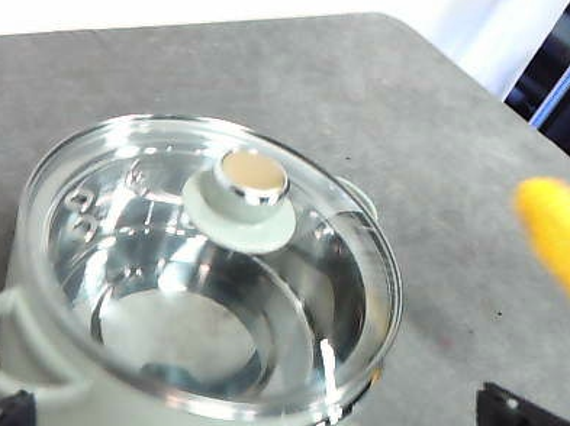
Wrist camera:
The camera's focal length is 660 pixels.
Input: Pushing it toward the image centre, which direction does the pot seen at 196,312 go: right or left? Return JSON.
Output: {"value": "right"}
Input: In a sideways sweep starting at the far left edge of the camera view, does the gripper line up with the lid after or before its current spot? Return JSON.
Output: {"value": "before"}
